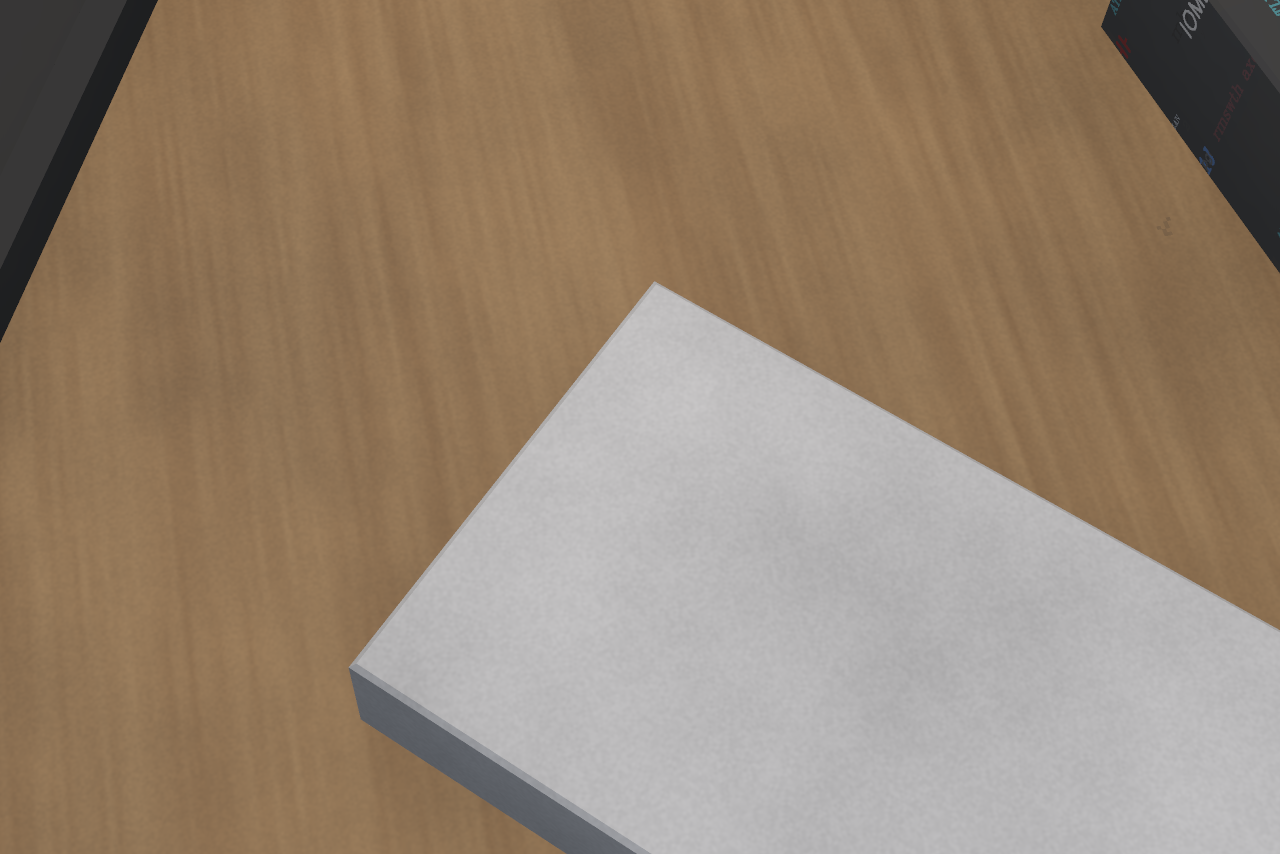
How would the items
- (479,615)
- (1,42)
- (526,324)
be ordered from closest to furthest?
(479,615) < (526,324) < (1,42)

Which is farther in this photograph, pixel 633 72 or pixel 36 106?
pixel 633 72

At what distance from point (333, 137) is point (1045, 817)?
16.4 centimetres

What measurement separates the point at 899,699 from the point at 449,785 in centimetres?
6.4

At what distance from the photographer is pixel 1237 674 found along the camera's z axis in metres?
0.261

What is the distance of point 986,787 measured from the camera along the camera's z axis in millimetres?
251

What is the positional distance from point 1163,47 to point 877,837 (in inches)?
6.09

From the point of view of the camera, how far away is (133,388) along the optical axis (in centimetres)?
30.0

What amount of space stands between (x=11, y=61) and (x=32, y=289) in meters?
0.046

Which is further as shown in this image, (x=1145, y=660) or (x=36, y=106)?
(x=36, y=106)

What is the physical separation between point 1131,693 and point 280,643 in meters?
0.121

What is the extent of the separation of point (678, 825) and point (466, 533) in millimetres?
51

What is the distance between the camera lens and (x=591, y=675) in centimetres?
25.7

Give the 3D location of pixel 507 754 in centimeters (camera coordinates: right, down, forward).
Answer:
(-1.7, 4.3, 25.1)

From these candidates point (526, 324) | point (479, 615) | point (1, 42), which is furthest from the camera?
point (1, 42)

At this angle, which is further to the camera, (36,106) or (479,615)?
(36,106)

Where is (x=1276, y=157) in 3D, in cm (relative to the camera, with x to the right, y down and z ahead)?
(10.2, -4.3, 30.9)

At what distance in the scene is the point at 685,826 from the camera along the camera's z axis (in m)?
0.247

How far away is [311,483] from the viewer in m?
0.293

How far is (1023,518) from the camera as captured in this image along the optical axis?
271mm

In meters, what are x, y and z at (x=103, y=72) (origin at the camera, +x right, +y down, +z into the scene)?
(-0.090, -0.060, 0.322)

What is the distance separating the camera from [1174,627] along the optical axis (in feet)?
0.865

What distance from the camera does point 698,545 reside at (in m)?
0.267
